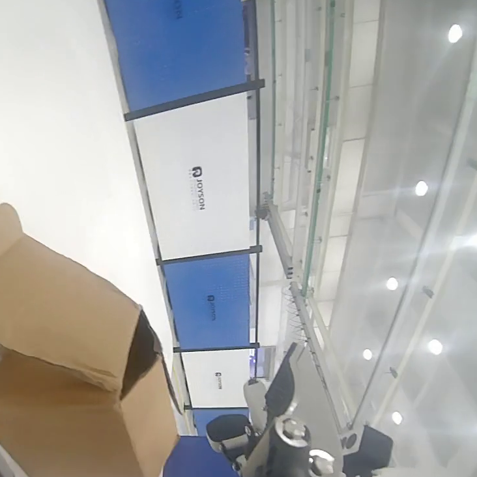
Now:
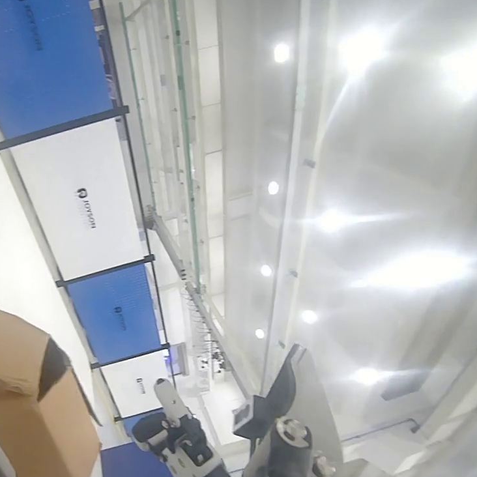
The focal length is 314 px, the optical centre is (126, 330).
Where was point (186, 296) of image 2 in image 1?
[287, 297]
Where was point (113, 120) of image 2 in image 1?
[244, 96]
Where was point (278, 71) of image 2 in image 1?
[450, 52]
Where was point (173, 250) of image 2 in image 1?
[284, 245]
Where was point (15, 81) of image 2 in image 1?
[148, 52]
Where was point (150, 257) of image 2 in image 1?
[257, 248]
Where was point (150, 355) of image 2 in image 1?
[235, 351]
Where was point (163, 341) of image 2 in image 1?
[253, 339]
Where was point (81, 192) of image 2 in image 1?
[196, 171]
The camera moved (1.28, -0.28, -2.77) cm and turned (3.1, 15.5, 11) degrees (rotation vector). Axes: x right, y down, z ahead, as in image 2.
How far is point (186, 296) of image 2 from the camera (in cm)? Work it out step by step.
Same point in image 1: (287, 297)
Lens distortion: small
Without the rotation = (287, 297) rotated by (-3.1, -15.5, -11) degrees = (184, 297)
Disparity in x = 184 - 186 = -2 px, too small to triangulate
Depth ≈ 663.2 cm
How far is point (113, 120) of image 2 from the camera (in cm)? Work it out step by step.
Same point in image 1: (244, 96)
Lens distortion: too large to triangulate
Depth ≈ 248.3 cm
